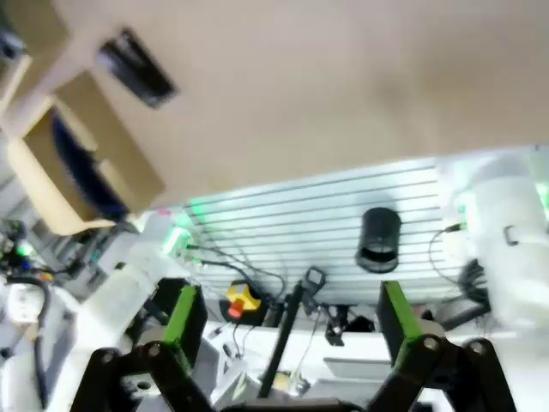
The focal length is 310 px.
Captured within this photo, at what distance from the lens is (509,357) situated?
22.49 inches

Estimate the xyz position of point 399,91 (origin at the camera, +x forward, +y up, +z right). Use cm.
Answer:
(28.6, 12.5, 12.7)

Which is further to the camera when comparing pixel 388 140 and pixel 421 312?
pixel 421 312

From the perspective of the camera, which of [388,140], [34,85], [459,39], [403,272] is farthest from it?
[403,272]

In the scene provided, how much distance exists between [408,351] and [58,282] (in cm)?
258.2

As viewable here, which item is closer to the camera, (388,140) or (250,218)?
(388,140)

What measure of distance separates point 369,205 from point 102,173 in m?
0.467

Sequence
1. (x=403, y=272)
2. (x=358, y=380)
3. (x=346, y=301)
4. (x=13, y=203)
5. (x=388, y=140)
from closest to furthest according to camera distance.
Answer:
1. (x=388, y=140)
2. (x=403, y=272)
3. (x=346, y=301)
4. (x=358, y=380)
5. (x=13, y=203)

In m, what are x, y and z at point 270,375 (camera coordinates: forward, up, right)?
(0.507, -0.289, -0.008)

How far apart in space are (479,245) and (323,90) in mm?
335

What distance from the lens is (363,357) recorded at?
31.33 inches

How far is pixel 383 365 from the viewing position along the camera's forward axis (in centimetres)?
79.0

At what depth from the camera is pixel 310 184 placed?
0.594 m

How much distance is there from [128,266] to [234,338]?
0.443 meters

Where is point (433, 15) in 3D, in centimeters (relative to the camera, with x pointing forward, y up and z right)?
(22.1, 18.2, 14.7)

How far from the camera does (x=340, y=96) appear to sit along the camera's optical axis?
1.024 feet

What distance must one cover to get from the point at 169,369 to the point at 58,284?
2539mm

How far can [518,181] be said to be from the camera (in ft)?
1.230

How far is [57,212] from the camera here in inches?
21.51

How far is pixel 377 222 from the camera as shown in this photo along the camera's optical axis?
1.815 feet

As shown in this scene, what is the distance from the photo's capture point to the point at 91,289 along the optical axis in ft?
7.013

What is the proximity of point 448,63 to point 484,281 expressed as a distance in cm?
53.7

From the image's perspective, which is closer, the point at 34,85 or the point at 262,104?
the point at 262,104
